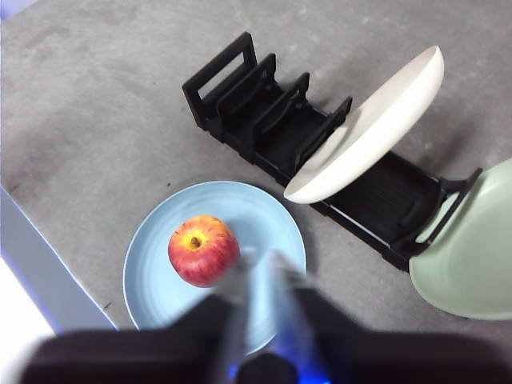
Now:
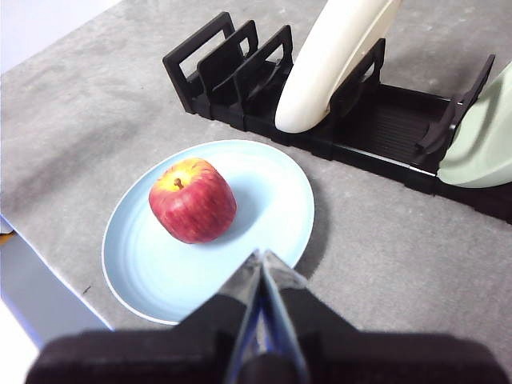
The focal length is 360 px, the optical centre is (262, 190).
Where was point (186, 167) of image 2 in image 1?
[202, 228]
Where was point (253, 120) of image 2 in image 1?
[261, 159]
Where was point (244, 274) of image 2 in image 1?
on the gripper
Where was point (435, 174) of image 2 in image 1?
[407, 260]
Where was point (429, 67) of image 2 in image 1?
[429, 128]
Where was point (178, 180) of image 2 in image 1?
[194, 238]
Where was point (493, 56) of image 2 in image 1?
[481, 169]
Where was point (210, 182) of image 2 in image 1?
[223, 248]
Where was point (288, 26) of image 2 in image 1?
[308, 75]
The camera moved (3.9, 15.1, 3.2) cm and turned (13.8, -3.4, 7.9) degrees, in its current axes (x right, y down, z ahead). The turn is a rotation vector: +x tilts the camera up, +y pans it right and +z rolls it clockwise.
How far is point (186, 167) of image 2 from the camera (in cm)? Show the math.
In image 1: (202, 228)
Lens distortion: small
Corrected for the turn = (202, 228) rotated by (-13.8, 3.4, -7.9) degrees = (233, 326)
Disparity in y = 326 - 167 = 159 px
Pixels from centre = 326 - 190 = 136 px
Depth = (focal length * move down - pixels from centre * move ahead) / disparity = (360 * 15.1 - 136 * 3.2) / 159 = (5436 - 435.2) / 159 = 5000.8 / 159 = 31.5 cm
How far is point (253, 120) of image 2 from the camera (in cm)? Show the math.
In image 1: (261, 159)
Lens distortion: small
Corrected for the turn = (261, 159) rotated by (-13.8, 3.4, -7.9) degrees = (284, 245)
Disparity in y = 245 - 120 = 125 px
Pixels from centre = 245 - 190 = 55 px
Depth = (focal length * move down - pixels from centre * move ahead) / disparity = (360 * 15.1 - 55 * 3.2) / 125 = (5436 - 176) / 125 = 5260 / 125 = 42.1 cm
